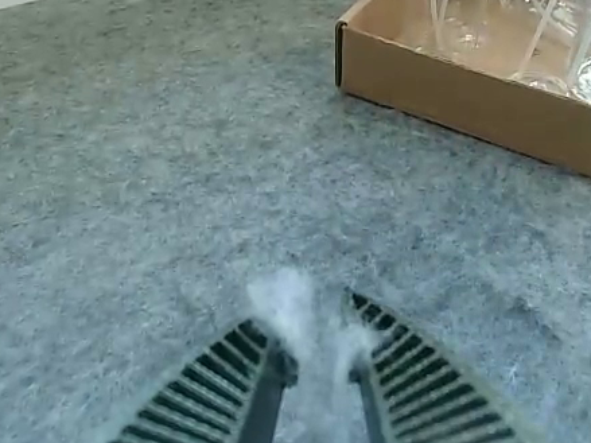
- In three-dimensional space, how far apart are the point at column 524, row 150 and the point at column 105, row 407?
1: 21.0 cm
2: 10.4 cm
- 1
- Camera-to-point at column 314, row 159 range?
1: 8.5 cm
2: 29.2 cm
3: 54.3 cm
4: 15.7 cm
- 2
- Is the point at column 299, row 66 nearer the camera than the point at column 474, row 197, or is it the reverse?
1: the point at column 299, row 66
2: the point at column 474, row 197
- 2
